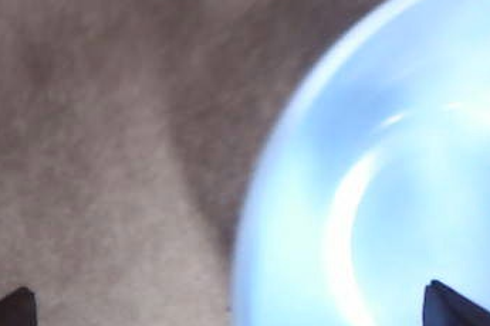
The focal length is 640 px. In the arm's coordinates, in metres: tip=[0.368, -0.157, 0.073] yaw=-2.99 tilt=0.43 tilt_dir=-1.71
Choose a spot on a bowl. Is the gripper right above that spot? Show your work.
Bowl: pixel (463, 218)
Spot straight below the gripper: (237, 302)
Offset right in the image ≈ 0.066 m
Offset up in the image ≈ 0.013 m
Image right, in the arm's axes = (cos(yaw), sin(yaw)) = (cos(-2.99), sin(-2.99)) = (-0.989, -0.151)
Image up, in the arm's axes = (-sin(yaw), cos(yaw)) = (0.151, -0.989)
Move = offset right × image right + offset up × image up = 0.066 × (-0.989, -0.151) + 0.013 × (0.151, -0.989) = (-0.063, -0.023) m
Target = tip + move = (0.368, -0.157) + (-0.063, -0.023) = (0.305, -0.180) m
Distance to move = √((-0.063)² + (-0.023)²) = 0.067 m
Lined up (within 0.02 m)? 0.067 ≥ 0.02, so no
